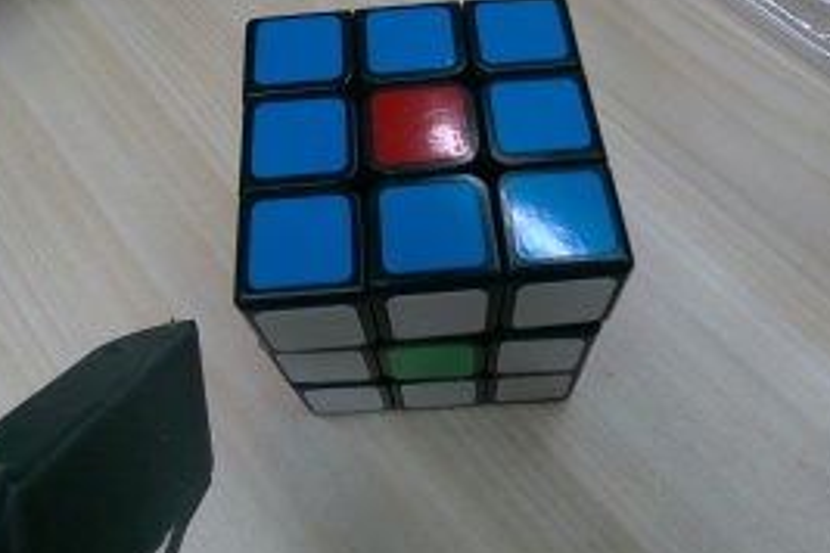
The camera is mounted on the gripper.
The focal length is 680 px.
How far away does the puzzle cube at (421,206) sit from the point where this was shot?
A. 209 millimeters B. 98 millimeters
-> B
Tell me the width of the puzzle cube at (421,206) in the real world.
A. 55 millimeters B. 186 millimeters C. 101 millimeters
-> A
